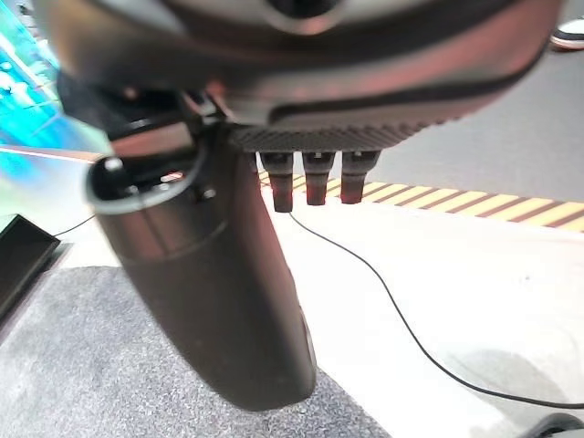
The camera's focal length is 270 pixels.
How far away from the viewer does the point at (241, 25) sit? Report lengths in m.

~0.04 m.

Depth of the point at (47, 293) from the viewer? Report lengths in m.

~0.92 m.

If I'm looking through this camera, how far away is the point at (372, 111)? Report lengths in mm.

~57 mm.

